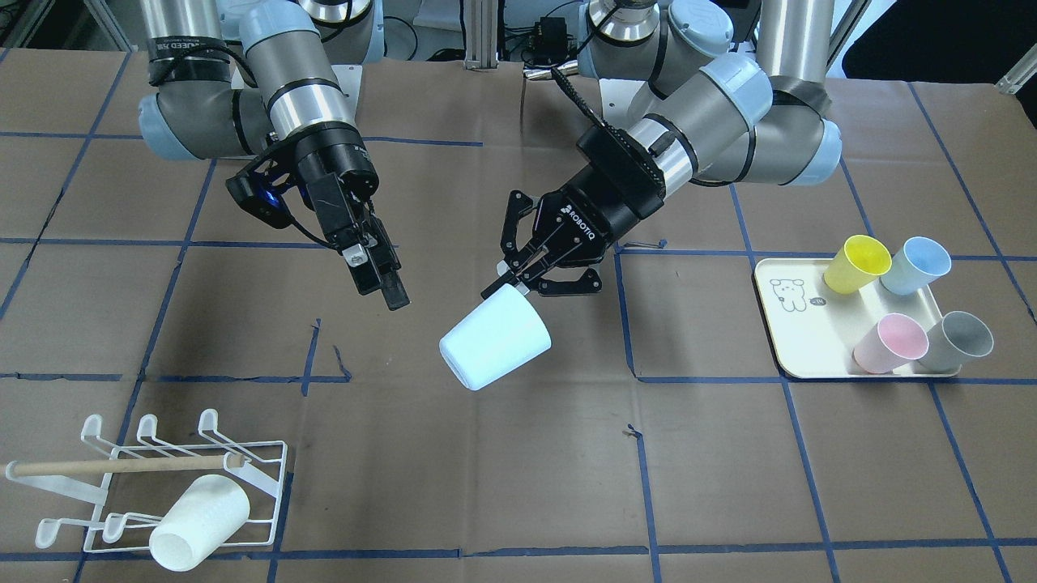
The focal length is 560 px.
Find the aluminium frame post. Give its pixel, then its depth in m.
(480, 16), 1.092 m
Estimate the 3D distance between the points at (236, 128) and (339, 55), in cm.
38.7
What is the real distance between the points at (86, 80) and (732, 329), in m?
1.330
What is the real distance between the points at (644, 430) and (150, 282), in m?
0.810
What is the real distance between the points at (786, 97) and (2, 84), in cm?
141.2
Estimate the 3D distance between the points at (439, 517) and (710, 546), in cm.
36.1
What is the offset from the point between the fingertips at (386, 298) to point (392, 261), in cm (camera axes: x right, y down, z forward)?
-0.5, -3.8, 4.9
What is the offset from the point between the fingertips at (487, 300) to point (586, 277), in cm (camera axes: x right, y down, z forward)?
9.3, -2.2, -1.1
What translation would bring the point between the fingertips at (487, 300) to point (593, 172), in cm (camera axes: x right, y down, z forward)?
9.9, -11.9, -1.9
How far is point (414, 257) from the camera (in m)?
0.956
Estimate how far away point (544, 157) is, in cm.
108.5
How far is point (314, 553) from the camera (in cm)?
72.3
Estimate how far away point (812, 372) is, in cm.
87.8
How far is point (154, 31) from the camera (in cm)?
60.3
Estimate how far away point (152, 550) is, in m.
0.587
